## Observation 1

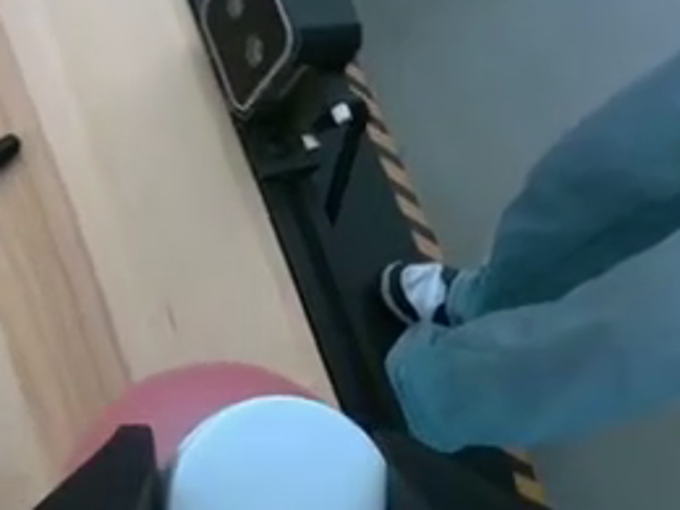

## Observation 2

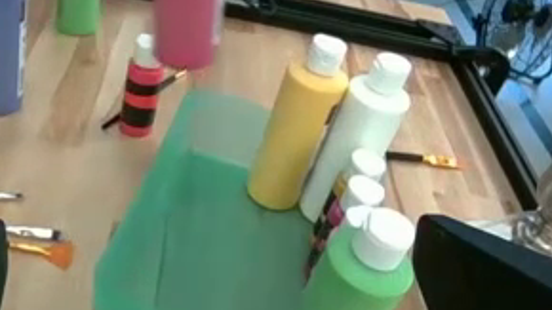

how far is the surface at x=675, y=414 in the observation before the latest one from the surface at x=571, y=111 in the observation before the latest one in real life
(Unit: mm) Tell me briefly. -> approx 549 millimeters
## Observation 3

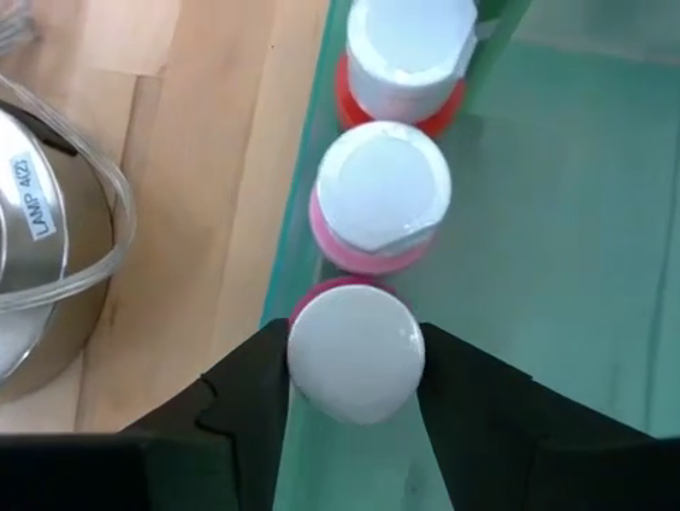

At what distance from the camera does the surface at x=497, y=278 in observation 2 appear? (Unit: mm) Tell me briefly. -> Maybe 91 millimeters.
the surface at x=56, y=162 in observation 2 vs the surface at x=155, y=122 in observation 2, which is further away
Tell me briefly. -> The surface at x=155, y=122 in observation 2.
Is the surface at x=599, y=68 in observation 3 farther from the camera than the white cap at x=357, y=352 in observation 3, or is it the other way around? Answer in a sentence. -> The surface at x=599, y=68 in observation 3 is deeper.
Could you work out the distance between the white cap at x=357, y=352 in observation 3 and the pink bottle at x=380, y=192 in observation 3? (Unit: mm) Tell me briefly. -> approx 31 millimeters
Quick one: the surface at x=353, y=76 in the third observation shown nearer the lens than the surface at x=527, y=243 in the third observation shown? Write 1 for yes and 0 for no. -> 1
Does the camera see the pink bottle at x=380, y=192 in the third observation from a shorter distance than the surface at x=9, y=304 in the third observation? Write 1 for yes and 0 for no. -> 1
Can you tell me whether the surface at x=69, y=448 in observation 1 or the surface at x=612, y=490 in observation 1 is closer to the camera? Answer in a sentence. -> The surface at x=69, y=448 in observation 1 is closer to the camera.
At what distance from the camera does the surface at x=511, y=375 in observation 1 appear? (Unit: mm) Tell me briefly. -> Maybe 941 millimeters.
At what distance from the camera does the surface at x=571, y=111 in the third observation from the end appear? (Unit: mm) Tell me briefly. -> About 1613 millimeters from the camera.
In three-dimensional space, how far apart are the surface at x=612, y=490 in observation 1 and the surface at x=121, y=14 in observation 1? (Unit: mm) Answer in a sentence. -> The distance is about 1275 millimeters.
